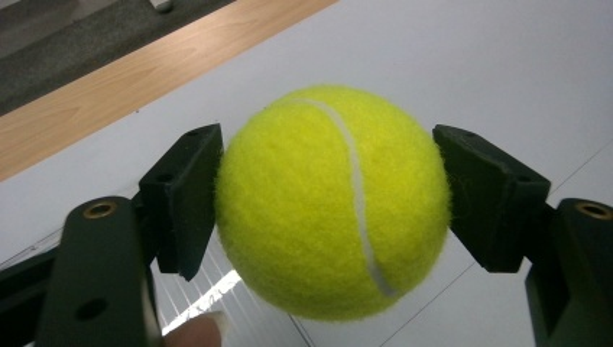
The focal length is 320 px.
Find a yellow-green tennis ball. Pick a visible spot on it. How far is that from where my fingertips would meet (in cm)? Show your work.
Where the fingertips would meet: pixel (320, 160), depth ≈ 10.8 cm
Yellow-green tennis ball: pixel (333, 203), depth ≈ 7.7 cm
Forward = object depth - fingertip depth = 7.7 - 10.8 = -3.1 cm
Right of the fingertips ≈ 0.2 cm
Down from the fingertips ≈ 1.2 cm
Straight-line distance = sqrt(forward^2 + right^2 + down^2) = sqrt((-3.1)^2 + 0.2^2 + 1.2^2) = 3.3 cm
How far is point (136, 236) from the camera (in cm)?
6.7
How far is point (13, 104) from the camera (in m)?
1.151
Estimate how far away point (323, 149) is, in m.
0.081
